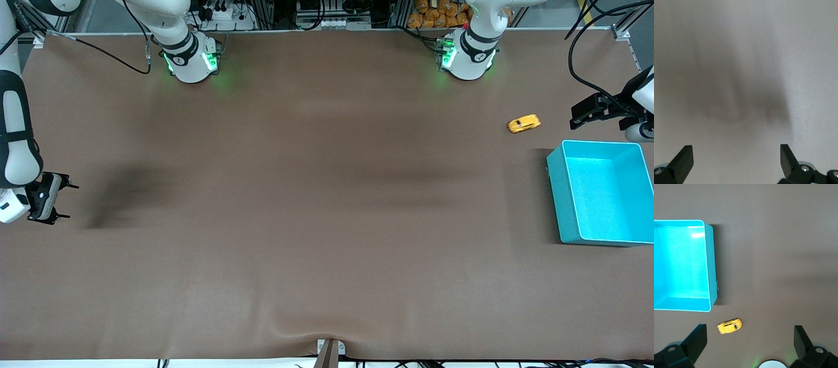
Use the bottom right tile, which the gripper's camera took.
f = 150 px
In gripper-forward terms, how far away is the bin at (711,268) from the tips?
~399 mm
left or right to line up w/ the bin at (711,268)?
left
